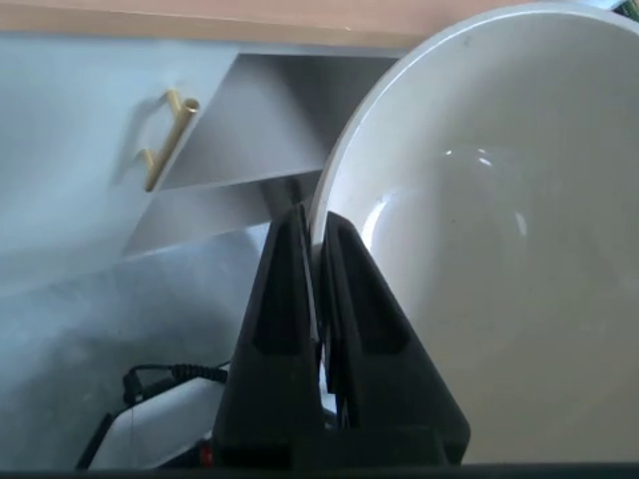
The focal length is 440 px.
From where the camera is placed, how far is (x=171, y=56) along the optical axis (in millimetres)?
260

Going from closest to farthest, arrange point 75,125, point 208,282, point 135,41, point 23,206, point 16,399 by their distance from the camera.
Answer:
point 135,41 → point 75,125 → point 23,206 → point 16,399 → point 208,282

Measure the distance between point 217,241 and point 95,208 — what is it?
0.56 meters

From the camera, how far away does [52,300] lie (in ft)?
2.60

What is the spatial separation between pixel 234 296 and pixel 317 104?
48.4 centimetres

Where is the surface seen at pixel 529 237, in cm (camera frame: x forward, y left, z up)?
(17.3, -7.9, 0.1)

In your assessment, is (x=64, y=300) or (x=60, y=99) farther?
(x=64, y=300)

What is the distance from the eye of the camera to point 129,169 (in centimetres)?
41.1

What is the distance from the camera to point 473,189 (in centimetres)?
17.1

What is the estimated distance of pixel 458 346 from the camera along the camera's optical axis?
0.17 meters

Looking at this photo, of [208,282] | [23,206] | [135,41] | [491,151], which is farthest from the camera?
[208,282]

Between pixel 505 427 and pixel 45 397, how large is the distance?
0.85 metres

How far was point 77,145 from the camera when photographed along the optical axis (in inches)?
12.62

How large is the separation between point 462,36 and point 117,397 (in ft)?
2.94

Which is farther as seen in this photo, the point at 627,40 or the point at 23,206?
the point at 23,206

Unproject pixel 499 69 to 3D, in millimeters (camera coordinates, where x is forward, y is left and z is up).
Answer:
(141, -56, 53)

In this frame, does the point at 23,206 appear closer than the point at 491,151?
No

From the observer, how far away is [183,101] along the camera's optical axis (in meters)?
0.32

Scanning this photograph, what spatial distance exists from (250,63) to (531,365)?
696 millimetres

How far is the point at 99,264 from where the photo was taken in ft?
2.40

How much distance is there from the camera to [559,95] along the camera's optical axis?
0.15 meters

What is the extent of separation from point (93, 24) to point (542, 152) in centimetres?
19.6

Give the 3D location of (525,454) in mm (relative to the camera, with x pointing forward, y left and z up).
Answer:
(145, -66, -70)
